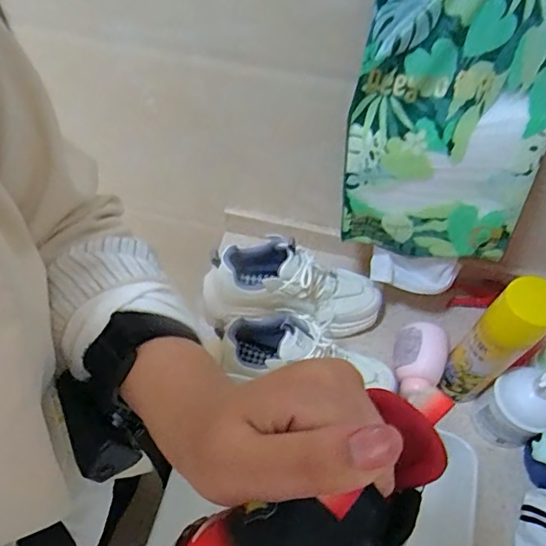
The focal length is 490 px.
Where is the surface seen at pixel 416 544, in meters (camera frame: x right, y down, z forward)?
(0.172, 0.330, 0.546)

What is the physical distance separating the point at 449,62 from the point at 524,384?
0.36 metres

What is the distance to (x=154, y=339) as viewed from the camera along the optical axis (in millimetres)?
250

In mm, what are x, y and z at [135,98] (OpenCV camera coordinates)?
(-187, -224, 699)

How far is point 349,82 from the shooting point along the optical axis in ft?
2.04

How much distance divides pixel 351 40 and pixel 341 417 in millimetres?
510

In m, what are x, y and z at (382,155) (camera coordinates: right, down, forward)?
(0.116, -0.119, 0.568)

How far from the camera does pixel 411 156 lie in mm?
561

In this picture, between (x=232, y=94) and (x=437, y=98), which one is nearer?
(x=437, y=98)

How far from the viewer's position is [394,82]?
1.774 feet

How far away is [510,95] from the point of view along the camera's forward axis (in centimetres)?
51.8

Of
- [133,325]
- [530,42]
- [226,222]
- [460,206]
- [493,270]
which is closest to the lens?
[133,325]

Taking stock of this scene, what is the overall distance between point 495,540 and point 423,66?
1.818ft

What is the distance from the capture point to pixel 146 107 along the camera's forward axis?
0.71 m

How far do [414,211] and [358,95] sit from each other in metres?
0.15

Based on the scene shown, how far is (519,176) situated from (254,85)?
12.90 inches

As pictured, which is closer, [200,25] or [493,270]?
[200,25]

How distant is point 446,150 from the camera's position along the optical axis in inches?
21.67

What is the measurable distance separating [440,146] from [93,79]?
45.3 centimetres

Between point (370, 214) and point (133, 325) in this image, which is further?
point (370, 214)

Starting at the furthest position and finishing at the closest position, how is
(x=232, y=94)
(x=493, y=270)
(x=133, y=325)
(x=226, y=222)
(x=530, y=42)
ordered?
(x=226, y=222) → (x=493, y=270) → (x=232, y=94) → (x=530, y=42) → (x=133, y=325)

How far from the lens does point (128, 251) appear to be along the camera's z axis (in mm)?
297

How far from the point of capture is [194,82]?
666 mm
